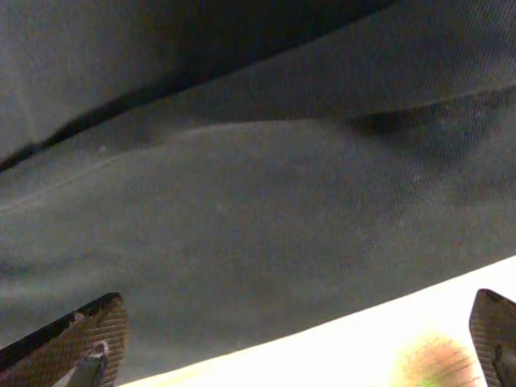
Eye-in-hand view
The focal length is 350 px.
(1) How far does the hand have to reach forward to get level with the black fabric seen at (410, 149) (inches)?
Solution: 2.3
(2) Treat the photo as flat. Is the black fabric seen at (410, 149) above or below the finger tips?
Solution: above
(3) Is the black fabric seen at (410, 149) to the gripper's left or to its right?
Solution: right
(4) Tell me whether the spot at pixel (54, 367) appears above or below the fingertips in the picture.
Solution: below
